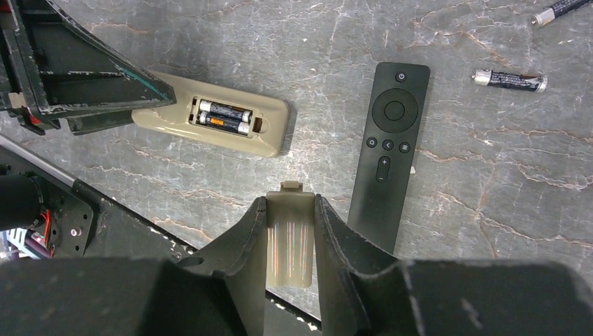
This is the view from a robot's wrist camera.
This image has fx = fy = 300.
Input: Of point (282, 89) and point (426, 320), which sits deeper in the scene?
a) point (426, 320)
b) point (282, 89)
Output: b) point (282, 89)
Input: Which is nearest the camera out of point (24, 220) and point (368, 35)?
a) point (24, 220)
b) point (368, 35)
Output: b) point (368, 35)
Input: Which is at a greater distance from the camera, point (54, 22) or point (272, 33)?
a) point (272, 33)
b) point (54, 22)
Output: a) point (272, 33)
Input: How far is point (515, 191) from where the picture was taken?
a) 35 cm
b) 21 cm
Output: b) 21 cm
